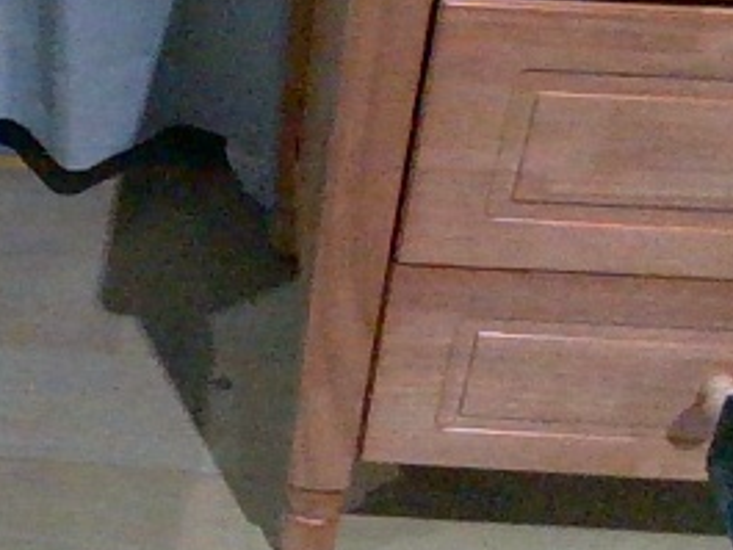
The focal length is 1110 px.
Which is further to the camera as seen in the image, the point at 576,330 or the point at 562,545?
the point at 562,545

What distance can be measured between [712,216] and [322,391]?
20.9cm

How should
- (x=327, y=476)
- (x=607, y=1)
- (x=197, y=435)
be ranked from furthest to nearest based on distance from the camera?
1. (x=197, y=435)
2. (x=327, y=476)
3. (x=607, y=1)

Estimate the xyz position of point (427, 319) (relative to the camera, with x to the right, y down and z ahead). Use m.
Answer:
(0.029, 0.022, 0.583)

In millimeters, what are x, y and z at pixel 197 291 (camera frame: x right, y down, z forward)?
(-143, 14, 933)

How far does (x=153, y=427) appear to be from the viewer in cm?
79.1

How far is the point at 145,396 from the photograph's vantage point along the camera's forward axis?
0.818 metres

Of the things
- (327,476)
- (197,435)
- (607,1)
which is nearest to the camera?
(607,1)

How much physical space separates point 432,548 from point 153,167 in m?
0.525

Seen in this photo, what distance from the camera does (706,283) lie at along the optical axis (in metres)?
0.580

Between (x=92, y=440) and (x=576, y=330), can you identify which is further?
(x=92, y=440)

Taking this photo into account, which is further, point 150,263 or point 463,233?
point 150,263

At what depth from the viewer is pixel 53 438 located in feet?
2.511

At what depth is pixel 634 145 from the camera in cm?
52.6

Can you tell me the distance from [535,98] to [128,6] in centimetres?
50.3

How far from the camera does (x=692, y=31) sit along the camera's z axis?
19.53 inches

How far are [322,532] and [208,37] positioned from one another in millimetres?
465

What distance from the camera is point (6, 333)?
0.850 meters

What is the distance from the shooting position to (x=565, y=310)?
58.7 centimetres

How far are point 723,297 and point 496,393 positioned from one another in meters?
0.124

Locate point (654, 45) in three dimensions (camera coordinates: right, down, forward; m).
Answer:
(0.122, -0.099, 0.497)

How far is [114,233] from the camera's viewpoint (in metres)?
0.992

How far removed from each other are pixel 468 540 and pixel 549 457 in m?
0.122
